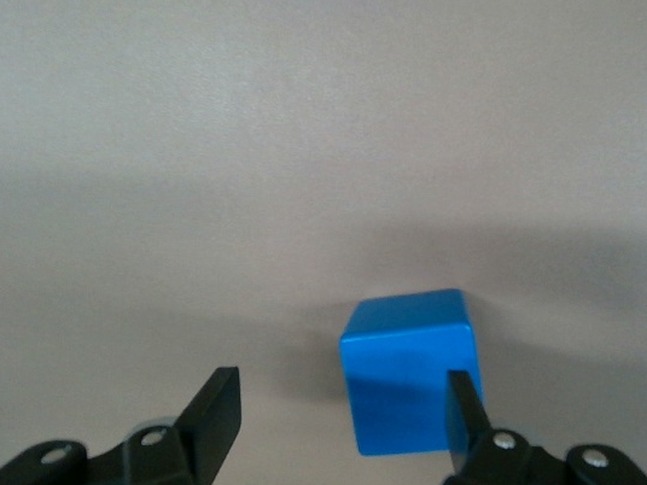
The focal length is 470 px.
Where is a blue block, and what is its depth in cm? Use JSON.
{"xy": [402, 342], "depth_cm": 16.6}
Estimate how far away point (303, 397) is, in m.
0.228
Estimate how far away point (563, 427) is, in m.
0.216
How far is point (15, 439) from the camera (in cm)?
24.7
